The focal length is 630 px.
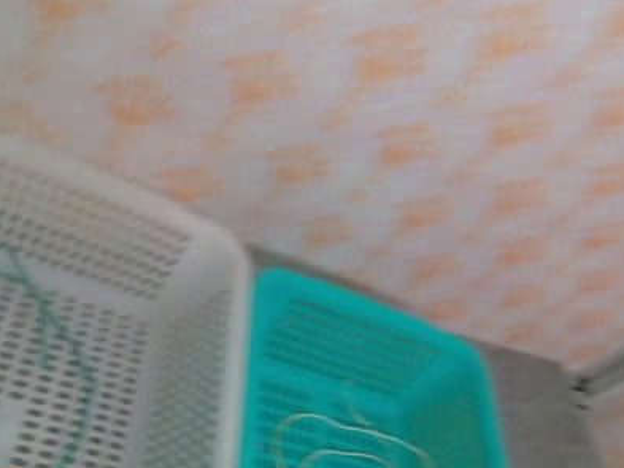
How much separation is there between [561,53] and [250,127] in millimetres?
246

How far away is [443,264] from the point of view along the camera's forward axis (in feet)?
2.23

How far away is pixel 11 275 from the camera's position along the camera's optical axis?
500 mm

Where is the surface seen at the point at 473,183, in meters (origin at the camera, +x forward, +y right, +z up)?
(0.586, 0.151, 0.047)

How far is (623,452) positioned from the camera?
2.873ft

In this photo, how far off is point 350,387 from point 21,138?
1.228 ft

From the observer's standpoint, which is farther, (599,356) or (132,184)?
(599,356)

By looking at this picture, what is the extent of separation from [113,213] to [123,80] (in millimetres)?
104

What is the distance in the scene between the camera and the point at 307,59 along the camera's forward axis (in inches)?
18.22

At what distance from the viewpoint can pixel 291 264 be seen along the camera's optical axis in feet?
2.12

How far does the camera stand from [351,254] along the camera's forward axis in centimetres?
64.8

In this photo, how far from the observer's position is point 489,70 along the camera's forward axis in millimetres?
488

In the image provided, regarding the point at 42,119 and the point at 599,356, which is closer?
the point at 42,119

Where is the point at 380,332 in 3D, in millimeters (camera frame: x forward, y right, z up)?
(584, 65, -93)

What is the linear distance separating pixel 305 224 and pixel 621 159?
0.30 metres

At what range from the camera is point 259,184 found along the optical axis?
0.56 meters

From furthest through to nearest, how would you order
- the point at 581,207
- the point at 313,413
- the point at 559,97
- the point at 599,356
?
the point at 599,356
the point at 581,207
the point at 313,413
the point at 559,97

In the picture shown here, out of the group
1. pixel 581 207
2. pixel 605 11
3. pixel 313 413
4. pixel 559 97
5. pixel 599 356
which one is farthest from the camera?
pixel 599 356

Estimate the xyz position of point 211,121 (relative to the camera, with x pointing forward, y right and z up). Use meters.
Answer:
(0.496, -0.078, 0.087)

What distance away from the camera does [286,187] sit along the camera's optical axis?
56.1 cm

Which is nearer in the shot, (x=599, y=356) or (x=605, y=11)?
(x=605, y=11)

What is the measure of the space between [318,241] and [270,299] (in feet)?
0.37

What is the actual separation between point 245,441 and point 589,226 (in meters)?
0.44
